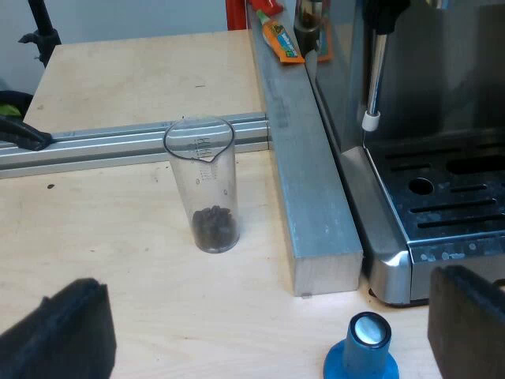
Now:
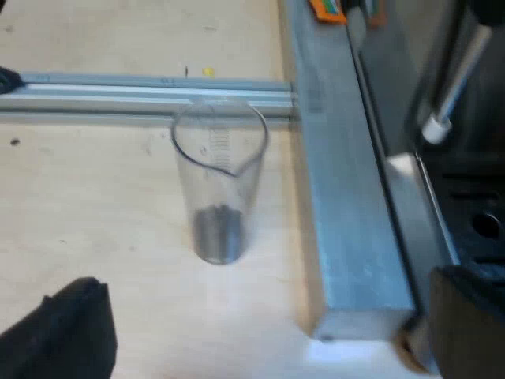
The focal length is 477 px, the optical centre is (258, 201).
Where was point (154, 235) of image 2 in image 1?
[163, 238]
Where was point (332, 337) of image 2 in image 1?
[311, 293]
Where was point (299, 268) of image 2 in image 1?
[282, 249]
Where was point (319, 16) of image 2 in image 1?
[281, 60]
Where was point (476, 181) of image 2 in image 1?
[413, 158]
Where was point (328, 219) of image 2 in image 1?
[295, 199]
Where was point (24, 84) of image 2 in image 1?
[55, 141]
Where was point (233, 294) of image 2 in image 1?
[229, 273]
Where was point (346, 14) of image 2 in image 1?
[304, 57]
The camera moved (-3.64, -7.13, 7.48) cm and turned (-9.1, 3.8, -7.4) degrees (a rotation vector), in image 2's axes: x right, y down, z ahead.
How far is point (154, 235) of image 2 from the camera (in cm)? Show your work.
In image 1: (163, 238)
Lens distortion: small
With the camera's turn undone = (163, 238) rotated by (9.1, -3.8, 7.4) degrees = (130, 147)
Shift in y = 147 - 235 = -88 px
Pixels from centre = 147 - 201 = -54 px
Depth = (focal length × move down - pixels from centre × move ahead) / shift = (477 × (-7.13) - (-54) × 7.48) / (-88) = (-3401.01 - (-403.92)) / (-88) = -2997.09 / (-88) = 34.1 cm
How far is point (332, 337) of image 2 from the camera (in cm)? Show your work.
In image 1: (311, 293)
Lens distortion: small
With the camera's turn undone = (311, 293) rotated by (9.1, -3.8, 7.4) degrees = (271, 220)
Shift in y = 220 - 337 = -117 px
Pixels from centre = 220 - 201 = 19 px
Depth = (focal length × move down - pixels from centre × move ahead) / shift = (477 × (-7.13) - 19 × 7.48) / (-117) = (-3401.01 - 142.12) / (-117) = -3543.13 / (-117) = 30.3 cm
